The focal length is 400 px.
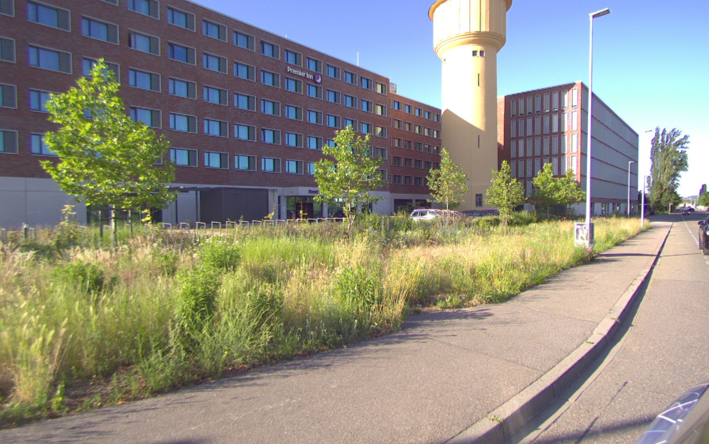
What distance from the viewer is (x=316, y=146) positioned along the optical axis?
48.6 meters

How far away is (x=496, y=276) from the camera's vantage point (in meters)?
8.47

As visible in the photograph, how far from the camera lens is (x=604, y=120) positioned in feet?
244

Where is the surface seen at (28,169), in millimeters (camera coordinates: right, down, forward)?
(-22951, -3571, 27853)

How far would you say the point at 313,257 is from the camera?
8.23 meters

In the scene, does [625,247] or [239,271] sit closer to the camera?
[239,271]

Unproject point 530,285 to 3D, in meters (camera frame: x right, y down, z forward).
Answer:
(3.69, 1.28, 8.52)

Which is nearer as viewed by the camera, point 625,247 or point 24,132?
point 625,247

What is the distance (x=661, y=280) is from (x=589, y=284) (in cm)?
270

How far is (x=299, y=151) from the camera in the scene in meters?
46.4

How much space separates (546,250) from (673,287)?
14.6ft

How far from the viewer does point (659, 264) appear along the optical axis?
1304cm

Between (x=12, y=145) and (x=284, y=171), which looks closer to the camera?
(x=12, y=145)

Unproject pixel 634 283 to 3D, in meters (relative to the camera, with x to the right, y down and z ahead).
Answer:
(6.09, 1.28, 8.85)

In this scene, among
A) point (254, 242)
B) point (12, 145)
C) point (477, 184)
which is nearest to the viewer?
point (254, 242)

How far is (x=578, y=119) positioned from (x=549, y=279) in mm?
64234

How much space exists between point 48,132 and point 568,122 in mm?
69595

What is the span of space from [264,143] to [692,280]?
3858 cm

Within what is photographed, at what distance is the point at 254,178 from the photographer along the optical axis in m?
41.8

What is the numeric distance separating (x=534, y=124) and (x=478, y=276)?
220 ft

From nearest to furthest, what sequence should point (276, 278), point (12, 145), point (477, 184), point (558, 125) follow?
point (276, 278)
point (12, 145)
point (477, 184)
point (558, 125)

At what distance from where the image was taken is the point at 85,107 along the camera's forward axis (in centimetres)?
1091

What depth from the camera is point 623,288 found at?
27.2 ft
